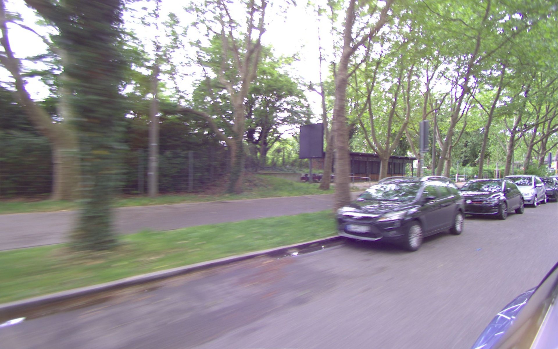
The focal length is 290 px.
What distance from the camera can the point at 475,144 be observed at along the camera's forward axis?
65604mm

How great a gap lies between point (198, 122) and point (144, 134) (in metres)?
3.11

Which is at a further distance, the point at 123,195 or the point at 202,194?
the point at 202,194

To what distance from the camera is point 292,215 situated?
946 centimetres

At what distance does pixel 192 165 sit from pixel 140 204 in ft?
16.8

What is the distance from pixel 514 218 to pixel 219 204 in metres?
11.0

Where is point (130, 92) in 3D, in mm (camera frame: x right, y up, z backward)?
(-2514, 1307, -5008)

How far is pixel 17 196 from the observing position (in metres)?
11.1

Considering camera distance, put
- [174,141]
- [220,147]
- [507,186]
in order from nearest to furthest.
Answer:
[507,186], [174,141], [220,147]

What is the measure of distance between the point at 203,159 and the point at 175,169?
7.19ft

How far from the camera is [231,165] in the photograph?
15.2 metres

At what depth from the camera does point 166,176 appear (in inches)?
580

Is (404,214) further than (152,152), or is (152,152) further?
(152,152)

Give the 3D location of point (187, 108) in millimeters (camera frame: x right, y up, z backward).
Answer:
(-4602, 3203, -15199)

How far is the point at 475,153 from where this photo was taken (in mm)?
66673

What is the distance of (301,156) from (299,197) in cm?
1073

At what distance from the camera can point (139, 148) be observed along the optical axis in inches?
606

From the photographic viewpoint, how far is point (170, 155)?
17263mm

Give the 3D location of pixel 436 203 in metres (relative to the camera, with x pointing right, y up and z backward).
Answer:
(3.72, -0.71, -6.64)

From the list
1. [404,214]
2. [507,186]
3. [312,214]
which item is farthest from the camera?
[507,186]

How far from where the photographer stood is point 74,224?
501 centimetres

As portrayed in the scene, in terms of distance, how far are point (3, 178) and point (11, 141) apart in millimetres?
2188

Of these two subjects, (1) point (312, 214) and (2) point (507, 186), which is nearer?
(1) point (312, 214)
